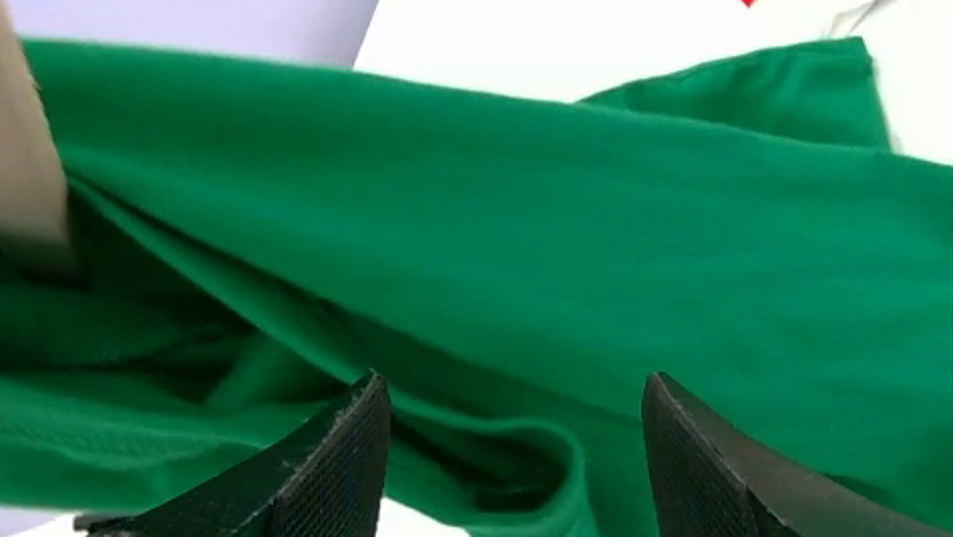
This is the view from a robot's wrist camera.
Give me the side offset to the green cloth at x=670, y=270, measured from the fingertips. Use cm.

right by 3.8cm

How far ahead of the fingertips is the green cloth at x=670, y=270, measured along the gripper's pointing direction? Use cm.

4.6cm

